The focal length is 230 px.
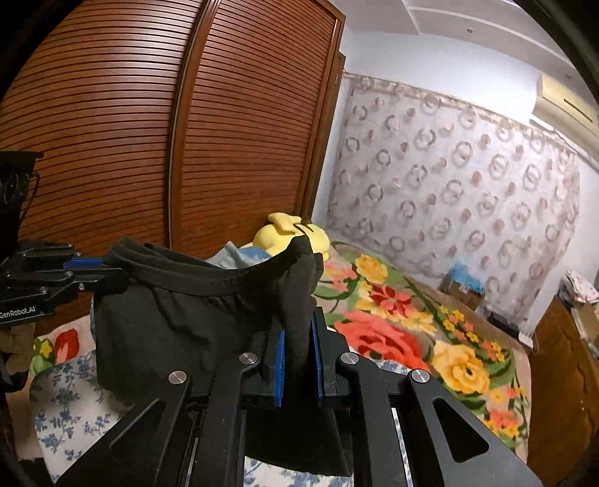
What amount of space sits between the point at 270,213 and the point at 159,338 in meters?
0.98

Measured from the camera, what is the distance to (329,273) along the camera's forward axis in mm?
1048

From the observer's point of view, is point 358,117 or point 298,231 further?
point 358,117

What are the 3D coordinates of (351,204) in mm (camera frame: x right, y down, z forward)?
(481, -462, 2039)

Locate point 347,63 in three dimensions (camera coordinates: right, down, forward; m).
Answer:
(0.469, -1.835, 1.625)

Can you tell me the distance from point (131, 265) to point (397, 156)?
76.55 inches

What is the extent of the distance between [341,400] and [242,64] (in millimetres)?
923

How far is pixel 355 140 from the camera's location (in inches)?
72.38

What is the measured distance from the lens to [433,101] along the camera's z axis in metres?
1.31

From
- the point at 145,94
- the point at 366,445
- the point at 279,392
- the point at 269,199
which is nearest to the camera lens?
the point at 366,445

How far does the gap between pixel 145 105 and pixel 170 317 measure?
68.4 cm

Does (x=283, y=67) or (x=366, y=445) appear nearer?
(x=366, y=445)

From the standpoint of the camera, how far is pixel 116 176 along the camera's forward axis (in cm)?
51.0

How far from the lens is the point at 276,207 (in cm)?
110.4

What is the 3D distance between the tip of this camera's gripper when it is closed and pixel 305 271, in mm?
28

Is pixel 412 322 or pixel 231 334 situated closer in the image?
pixel 231 334

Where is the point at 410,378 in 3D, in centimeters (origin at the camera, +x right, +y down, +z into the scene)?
(3.9, 4.2, 6.5)

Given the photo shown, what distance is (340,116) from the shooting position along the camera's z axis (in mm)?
1849

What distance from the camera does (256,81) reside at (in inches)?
26.93

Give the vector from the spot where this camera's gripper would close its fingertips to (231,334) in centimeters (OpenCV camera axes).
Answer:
(-4.8, 1.9, 2.5)

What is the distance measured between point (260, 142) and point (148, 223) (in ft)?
1.73

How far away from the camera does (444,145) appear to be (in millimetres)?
1379

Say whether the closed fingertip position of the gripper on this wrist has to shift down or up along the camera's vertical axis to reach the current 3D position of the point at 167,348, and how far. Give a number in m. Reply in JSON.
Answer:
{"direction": "down", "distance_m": 0.032}

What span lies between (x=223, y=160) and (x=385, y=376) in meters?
0.85

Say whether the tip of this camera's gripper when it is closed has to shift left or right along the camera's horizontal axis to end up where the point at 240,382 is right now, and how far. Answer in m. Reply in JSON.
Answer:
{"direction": "left", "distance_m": 0.020}

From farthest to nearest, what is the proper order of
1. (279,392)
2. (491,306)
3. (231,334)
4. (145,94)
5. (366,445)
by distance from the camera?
(491,306) → (145,94) → (231,334) → (279,392) → (366,445)

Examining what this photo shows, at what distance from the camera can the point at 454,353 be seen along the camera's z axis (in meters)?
0.71
